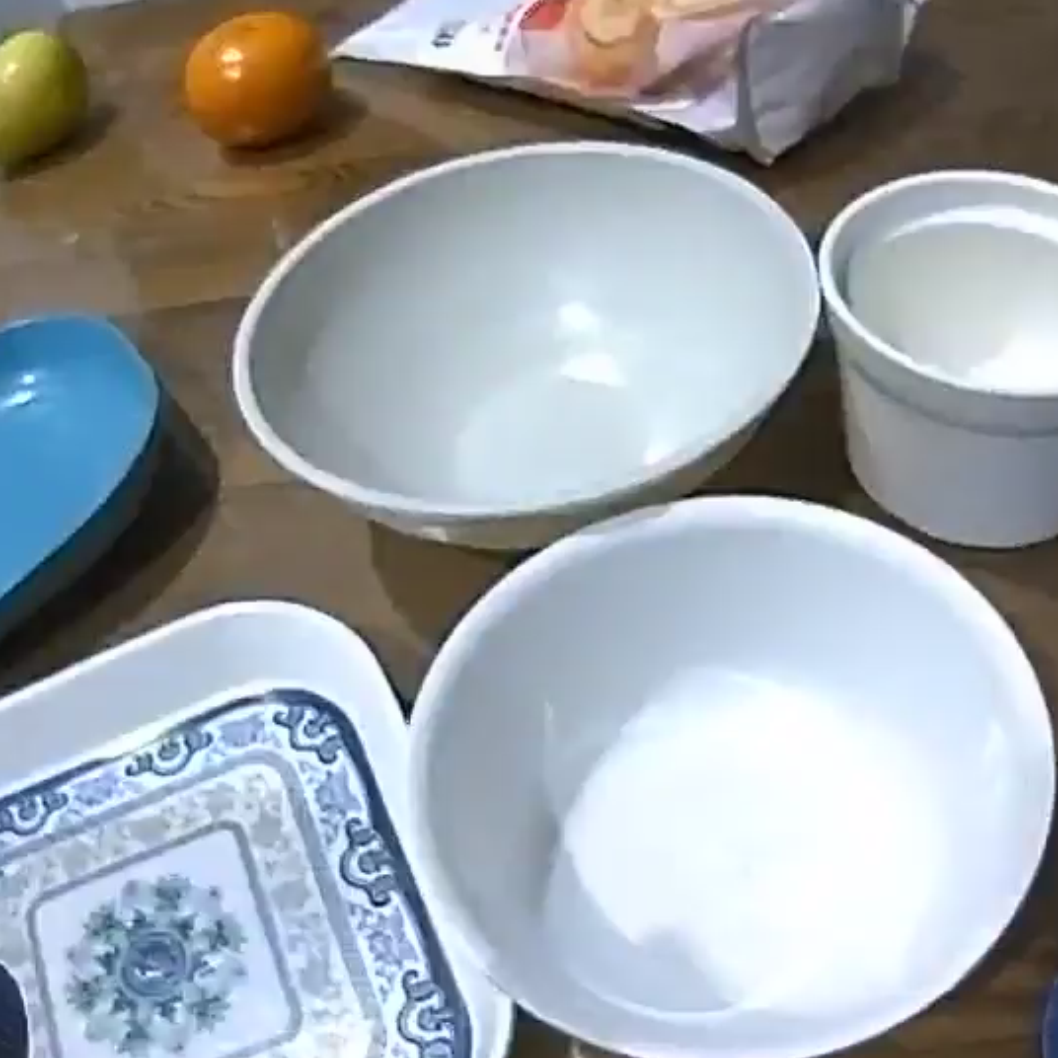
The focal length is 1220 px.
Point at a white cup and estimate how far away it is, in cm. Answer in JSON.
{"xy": [993, 308], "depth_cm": 29.4}
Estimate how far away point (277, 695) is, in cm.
29.2
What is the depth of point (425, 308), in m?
0.334
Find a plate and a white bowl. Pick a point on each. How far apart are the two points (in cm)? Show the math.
Plate: at (170, 843), depth ≈ 27.1 cm
White bowl: at (729, 764), depth ≈ 25.9 cm
Difference in the image plane ≈ 12.9 cm
Depth difference = 27.1 - 25.9 = 1.2 cm
Distance = √(difference in the image plane² + depth difference²) = √(12.9² + 1.2²) = 13.0 cm
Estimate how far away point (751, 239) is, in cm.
30.0
